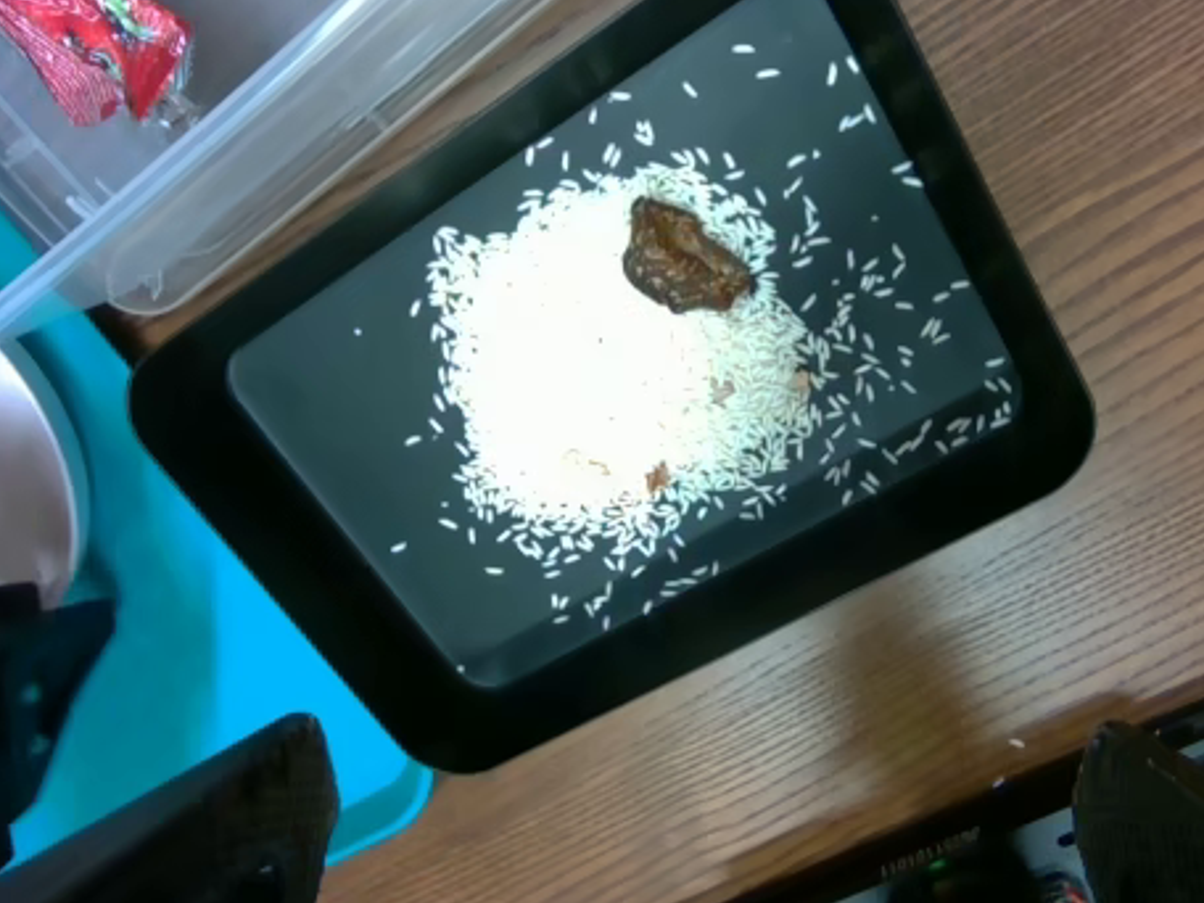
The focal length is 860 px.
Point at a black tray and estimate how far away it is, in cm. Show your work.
Position in the image: (275, 397)
Edges: (236, 548), (978, 178)
Size in pixels = √((978 - 236)² + (548 - 178)²) = 829 px
True size ≈ 28.1 cm
Distance = focal length × true size / size in pixels = 860 × 28.1 / 829 = 29.2 cm
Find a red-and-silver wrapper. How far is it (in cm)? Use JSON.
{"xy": [106, 43], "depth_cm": 22.9}
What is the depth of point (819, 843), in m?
0.363
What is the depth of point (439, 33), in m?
0.260
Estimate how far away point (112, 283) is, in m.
0.276
